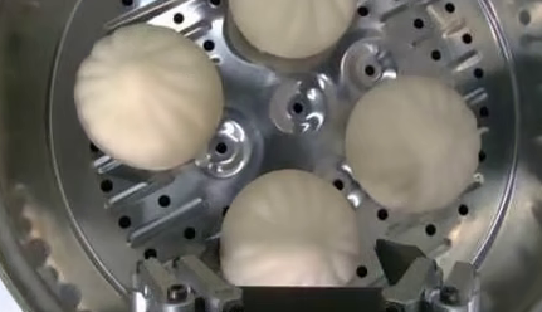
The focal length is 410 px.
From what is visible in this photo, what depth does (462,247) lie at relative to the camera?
244 mm

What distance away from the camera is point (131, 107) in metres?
0.193

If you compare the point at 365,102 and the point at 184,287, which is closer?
the point at 184,287

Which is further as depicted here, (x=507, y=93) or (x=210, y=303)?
(x=507, y=93)

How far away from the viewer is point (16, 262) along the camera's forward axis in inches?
6.36

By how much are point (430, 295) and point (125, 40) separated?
178 mm

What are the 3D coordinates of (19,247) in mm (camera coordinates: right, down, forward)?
(-100, 36, 166)

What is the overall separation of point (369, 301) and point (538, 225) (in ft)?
0.361

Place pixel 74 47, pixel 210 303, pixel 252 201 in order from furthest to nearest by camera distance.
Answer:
1. pixel 74 47
2. pixel 252 201
3. pixel 210 303

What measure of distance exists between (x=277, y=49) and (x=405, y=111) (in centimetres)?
7.7

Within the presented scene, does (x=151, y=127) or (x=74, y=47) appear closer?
(x=151, y=127)

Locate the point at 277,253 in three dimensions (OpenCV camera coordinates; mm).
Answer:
(4, 53, 225)

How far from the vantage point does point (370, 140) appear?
0.216m

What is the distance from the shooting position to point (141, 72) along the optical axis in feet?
0.633

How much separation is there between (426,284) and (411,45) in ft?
0.492

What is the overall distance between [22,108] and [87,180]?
50mm

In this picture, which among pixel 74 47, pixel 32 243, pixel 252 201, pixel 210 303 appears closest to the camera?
pixel 210 303

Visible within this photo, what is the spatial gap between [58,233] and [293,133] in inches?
5.36

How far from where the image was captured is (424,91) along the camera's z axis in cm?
21.0

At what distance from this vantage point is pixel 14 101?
19.6 cm

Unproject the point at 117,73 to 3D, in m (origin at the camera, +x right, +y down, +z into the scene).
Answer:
(-0.072, -0.039, 0.194)

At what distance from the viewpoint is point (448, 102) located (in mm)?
207

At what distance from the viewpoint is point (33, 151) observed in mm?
210
